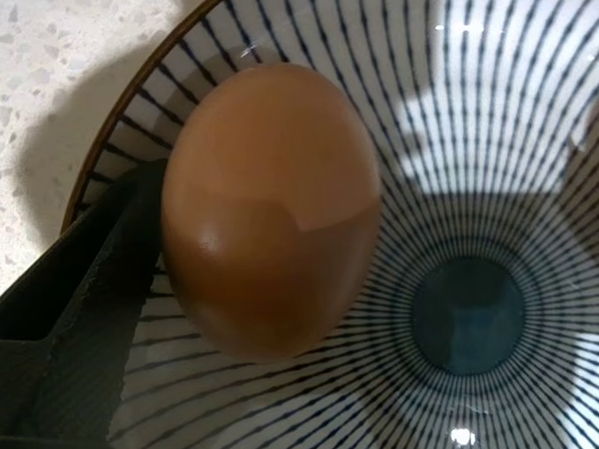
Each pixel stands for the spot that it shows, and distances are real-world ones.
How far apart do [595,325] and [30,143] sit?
5.75 inches

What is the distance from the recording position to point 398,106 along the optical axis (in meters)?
0.137

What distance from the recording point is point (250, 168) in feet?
0.326

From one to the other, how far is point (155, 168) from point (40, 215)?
1.50 inches

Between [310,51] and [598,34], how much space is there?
6.8 centimetres

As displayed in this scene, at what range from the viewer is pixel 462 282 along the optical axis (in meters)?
0.140

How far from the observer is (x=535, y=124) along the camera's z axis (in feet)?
0.446

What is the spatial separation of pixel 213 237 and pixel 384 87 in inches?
2.42

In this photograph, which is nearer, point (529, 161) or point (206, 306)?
point (206, 306)

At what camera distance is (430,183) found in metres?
0.139

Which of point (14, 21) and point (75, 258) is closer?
point (75, 258)

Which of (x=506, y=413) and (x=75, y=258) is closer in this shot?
(x=75, y=258)

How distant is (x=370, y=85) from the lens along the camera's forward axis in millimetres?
137

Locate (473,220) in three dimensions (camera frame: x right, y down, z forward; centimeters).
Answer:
(4.3, -0.1, 14.0)

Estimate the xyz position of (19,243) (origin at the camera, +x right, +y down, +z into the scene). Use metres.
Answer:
(-0.066, 0.004, 0.140)

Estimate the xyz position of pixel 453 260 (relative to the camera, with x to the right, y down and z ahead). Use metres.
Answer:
(0.039, 0.009, 0.140)

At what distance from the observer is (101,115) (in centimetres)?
14.1

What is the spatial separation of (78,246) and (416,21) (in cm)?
9.0

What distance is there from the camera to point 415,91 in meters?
0.137

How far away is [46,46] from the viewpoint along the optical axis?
5.52 inches

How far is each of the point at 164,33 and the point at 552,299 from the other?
11.7 cm
